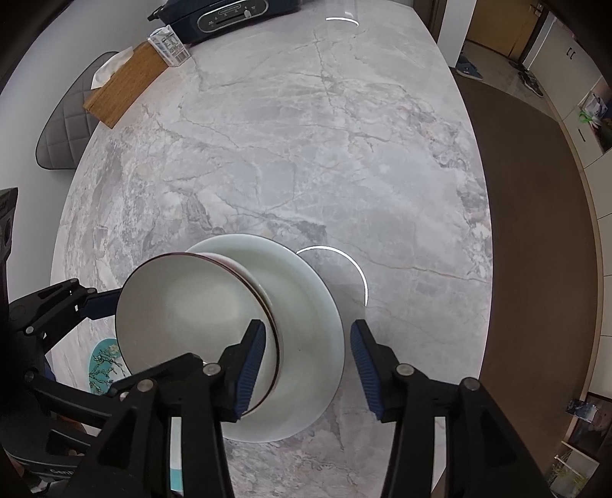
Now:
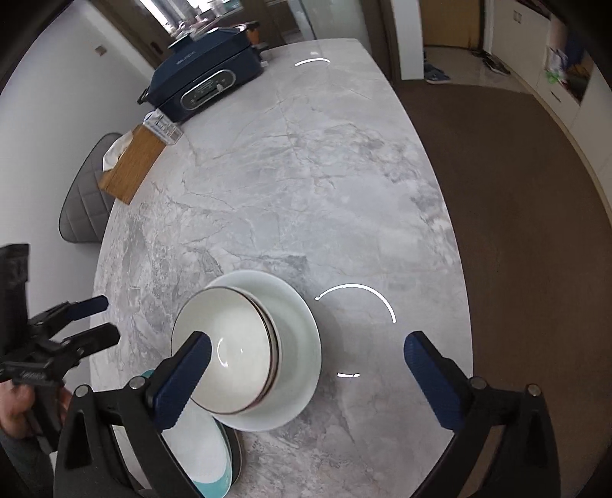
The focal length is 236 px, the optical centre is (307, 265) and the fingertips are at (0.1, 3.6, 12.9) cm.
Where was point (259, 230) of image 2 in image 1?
[267, 179]
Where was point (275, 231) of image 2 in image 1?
[289, 185]
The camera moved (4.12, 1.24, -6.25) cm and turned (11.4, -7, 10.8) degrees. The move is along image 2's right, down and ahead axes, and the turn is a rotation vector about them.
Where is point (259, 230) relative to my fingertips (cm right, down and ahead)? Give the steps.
Match in image 1: (267, 179)
Lens distortion: small
Without the rotation = (267, 179) rotated by (-11.4, 7, -10.8) degrees = (287, 236)
Parallax in x = 287 - 259 = 28 px
Pixels from centre = 287 - 307 = -20 px
Depth = (focal length · move right - pixels from centre · move ahead) / parallax = (236 · 4.12 - (-20) · (-6.25)) / 28 = (972.32 - 125) / 28 = 847.32 / 28 = 30.3 cm
Right of the camera ≈ -6.3 cm
Down from the camera ≈ -4.7 cm
Offset = (right, down, depth) - fingertips = (-6.3, -4.7, 30.3) - (0.1, 3.6, 12.9) = (-6.4, -8.3, 17.4) cm
Between the fingers? no
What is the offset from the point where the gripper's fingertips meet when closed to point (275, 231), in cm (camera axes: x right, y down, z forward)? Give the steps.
Match in image 1: (289, 185)
Lens distortion: small
Without the rotation = (289, 185) rotated by (-11.4, 7, -10.8) degrees = (308, 237)
Parallax in x = 308 - 275 = 33 px
Pixels from centre = 308 - 307 = 1 px
Depth = (focal length · move right - pixels from centre · move ahead) / parallax = (236 · 4.12 - 1 · (-6.25)) / 33 = (972.32 - (-6.25)) / 33 = 978.57 / 33 = 29.7 cm
Right of the camera ≈ -4.1 cm
Down from the camera ≈ -4.4 cm
Offset = (right, down, depth) - fingertips = (-4.1, -4.4, 29.7) - (0.1, 3.6, 12.9) = (-4.2, -8.0, 16.8) cm
Between the fingers? no
